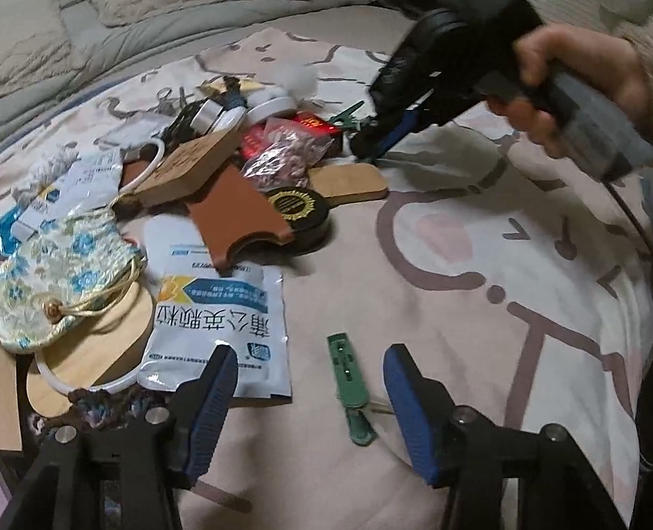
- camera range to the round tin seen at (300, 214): 0.195 metres
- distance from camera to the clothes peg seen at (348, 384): 0.137 metres
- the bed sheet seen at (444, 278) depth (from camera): 0.185 metres
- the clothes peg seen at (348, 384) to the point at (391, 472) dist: 0.045 metres
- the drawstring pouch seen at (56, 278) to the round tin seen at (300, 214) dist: 0.155 metres
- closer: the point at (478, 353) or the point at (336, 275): the point at (478, 353)
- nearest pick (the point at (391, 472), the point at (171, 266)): the point at (391, 472)
